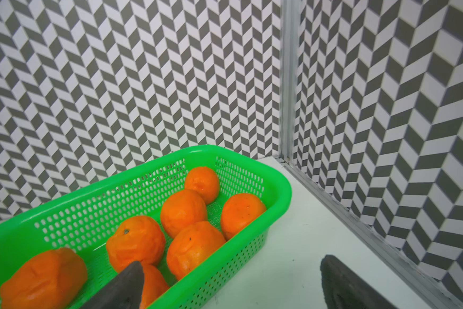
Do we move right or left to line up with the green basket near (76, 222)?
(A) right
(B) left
(B) left
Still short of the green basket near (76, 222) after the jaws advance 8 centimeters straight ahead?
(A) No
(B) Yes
(B) Yes
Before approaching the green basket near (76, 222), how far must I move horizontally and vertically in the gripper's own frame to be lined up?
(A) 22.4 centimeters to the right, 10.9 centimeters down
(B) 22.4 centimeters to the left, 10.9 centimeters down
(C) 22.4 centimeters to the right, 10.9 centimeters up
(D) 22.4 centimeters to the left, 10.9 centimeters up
(B) 22.4 centimeters to the left, 10.9 centimeters down
